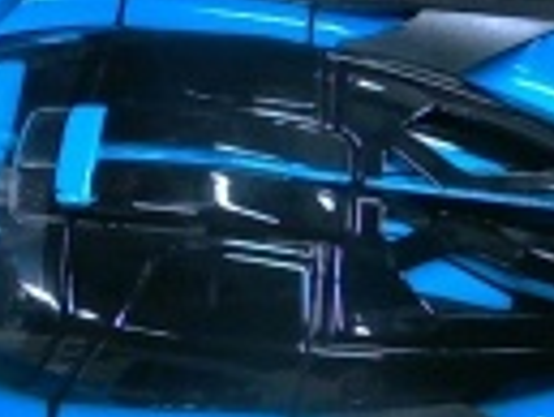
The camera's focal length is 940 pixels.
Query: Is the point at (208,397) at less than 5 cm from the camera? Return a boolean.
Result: False
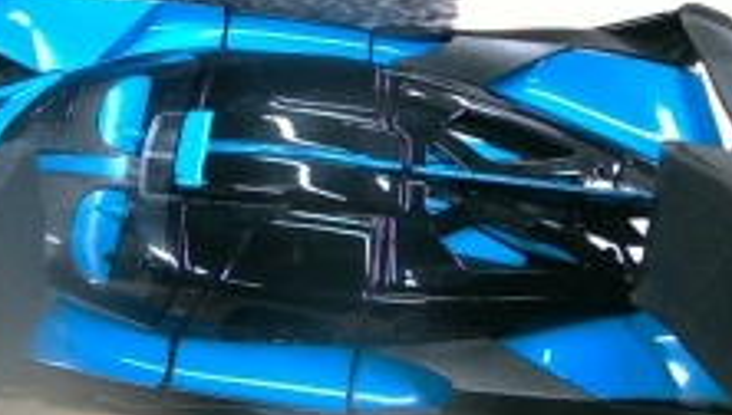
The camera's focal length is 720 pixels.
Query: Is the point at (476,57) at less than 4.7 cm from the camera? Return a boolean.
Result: False
